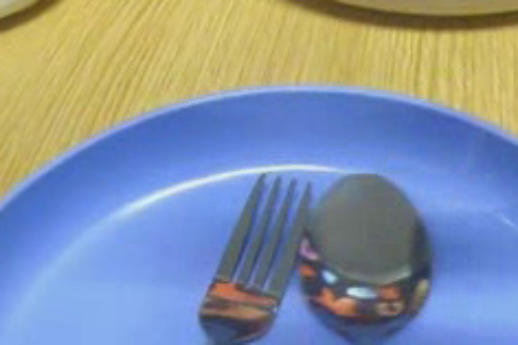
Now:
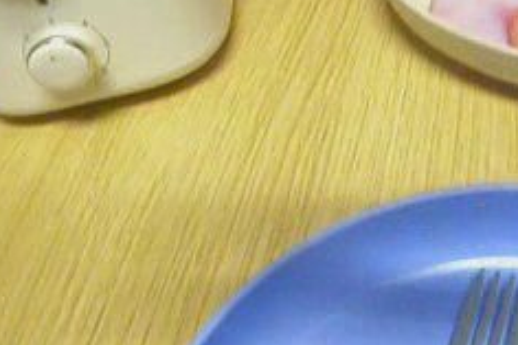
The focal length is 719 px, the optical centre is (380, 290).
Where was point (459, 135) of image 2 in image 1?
[276, 51]
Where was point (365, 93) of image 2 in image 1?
[191, 16]
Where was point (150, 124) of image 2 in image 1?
out of view
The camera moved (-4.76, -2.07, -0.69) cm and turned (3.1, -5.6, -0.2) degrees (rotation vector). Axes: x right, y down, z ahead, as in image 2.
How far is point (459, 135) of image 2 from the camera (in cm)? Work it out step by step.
Match in image 1: (276, 51)
Lens distortion: too large to triangulate
Estimated depth: about 28.8 cm
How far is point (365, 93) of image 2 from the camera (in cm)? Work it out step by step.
Match in image 1: (191, 16)
Lens distortion: too large to triangulate
Estimated depth: about 30.8 cm
